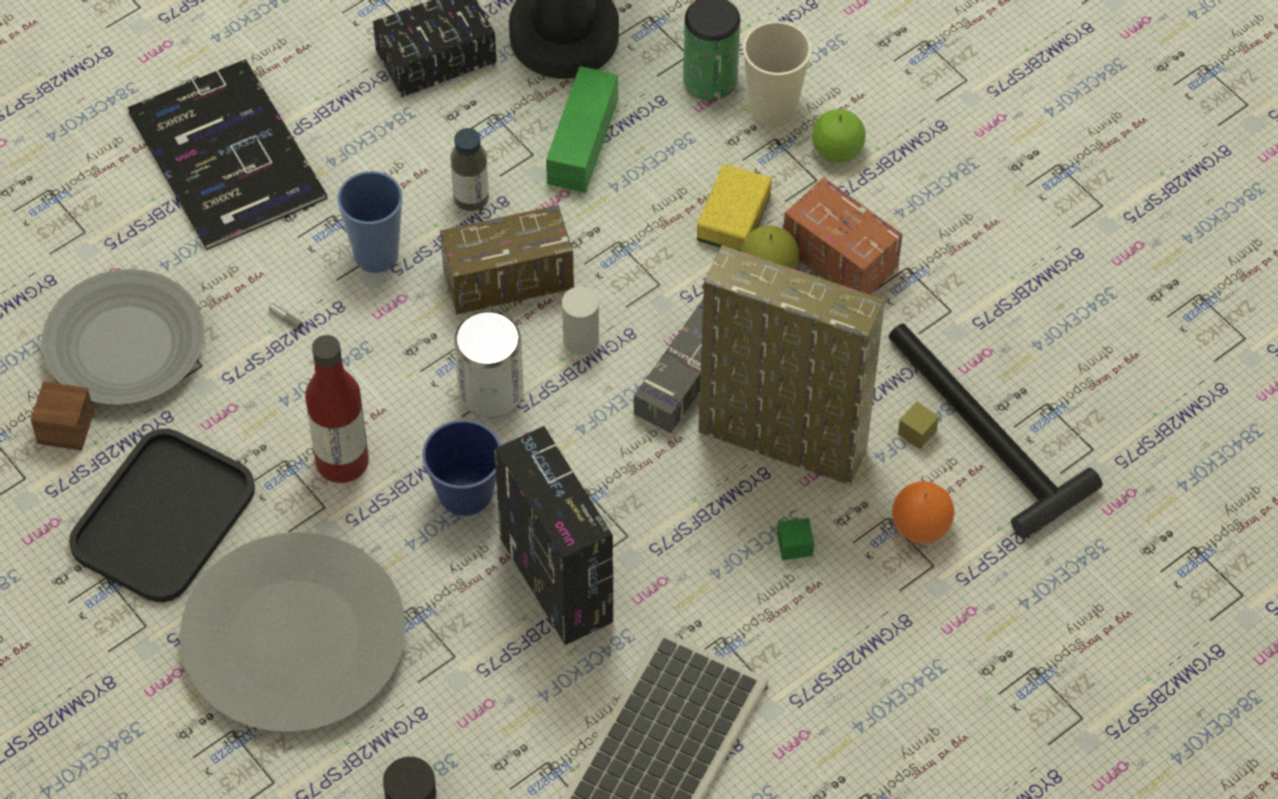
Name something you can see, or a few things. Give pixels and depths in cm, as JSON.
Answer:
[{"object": "cup", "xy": [461, 465], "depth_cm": 360.1}, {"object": "block", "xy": [582, 129], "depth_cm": 380.1}]

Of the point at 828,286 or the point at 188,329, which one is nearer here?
the point at 828,286

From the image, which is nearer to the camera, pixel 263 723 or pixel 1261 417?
pixel 263 723

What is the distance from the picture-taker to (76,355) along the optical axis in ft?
12.081

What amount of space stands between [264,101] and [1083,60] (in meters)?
0.988

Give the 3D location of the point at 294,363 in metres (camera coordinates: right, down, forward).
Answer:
(-0.392, -0.041, 3.685)

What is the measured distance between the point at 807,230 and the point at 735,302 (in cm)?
33.7

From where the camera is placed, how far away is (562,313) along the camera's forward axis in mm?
3649

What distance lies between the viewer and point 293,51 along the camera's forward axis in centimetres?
392.4

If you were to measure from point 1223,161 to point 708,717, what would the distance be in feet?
3.173

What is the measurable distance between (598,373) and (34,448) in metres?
0.637

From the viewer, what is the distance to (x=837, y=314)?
3.363 m

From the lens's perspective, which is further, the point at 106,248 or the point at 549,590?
the point at 106,248

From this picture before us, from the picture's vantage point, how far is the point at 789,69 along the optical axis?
3855 millimetres

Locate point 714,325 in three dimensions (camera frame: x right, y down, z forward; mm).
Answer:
(80, -79, 3443)

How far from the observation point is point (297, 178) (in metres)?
3.810

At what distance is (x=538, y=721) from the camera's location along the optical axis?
135.60 inches

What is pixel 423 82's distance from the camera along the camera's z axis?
3.881 m
